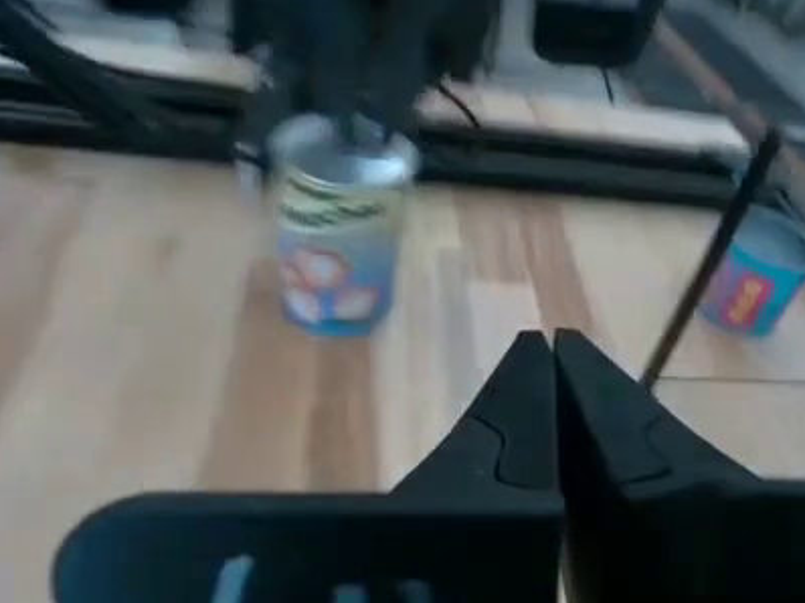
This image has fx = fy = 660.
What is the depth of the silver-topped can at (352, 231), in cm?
31.7
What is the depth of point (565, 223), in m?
0.47
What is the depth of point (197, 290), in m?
0.36
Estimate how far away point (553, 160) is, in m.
0.52
